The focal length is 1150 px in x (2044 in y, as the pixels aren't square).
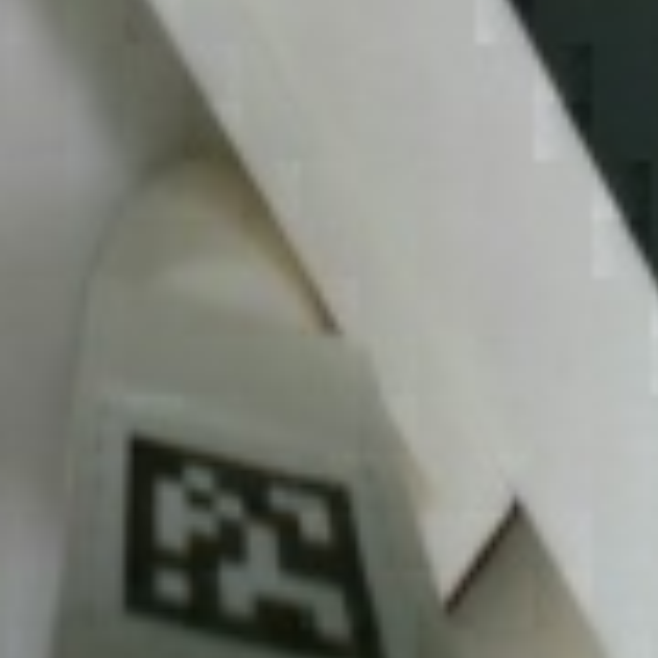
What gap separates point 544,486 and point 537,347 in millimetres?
10

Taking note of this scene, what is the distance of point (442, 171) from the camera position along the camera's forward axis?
132mm

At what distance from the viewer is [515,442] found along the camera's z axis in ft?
0.457

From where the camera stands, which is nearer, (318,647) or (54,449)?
(318,647)

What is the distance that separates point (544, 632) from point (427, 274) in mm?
38

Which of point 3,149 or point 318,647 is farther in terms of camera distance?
point 3,149

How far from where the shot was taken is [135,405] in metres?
0.108

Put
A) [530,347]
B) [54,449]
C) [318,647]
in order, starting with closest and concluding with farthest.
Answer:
[318,647]
[530,347]
[54,449]

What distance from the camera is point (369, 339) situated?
134 mm

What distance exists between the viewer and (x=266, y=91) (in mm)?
127

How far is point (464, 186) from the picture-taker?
132 millimetres

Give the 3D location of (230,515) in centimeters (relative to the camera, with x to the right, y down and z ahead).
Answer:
(-0.8, 0.9, 9.8)

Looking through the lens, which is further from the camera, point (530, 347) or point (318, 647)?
point (530, 347)

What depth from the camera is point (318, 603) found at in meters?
0.092

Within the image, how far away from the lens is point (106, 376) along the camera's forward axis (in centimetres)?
11.1

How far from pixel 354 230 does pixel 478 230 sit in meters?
0.014

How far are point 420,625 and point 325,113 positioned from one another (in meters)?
0.045

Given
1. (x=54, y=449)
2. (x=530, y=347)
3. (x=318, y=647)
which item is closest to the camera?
(x=318, y=647)

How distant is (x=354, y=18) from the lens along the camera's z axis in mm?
127

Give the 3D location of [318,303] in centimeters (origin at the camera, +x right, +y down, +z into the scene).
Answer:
(-0.1, -0.2, 13.7)

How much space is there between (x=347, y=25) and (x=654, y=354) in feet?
0.140

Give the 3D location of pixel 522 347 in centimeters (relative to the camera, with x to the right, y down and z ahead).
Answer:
(2.2, 0.1, 13.7)
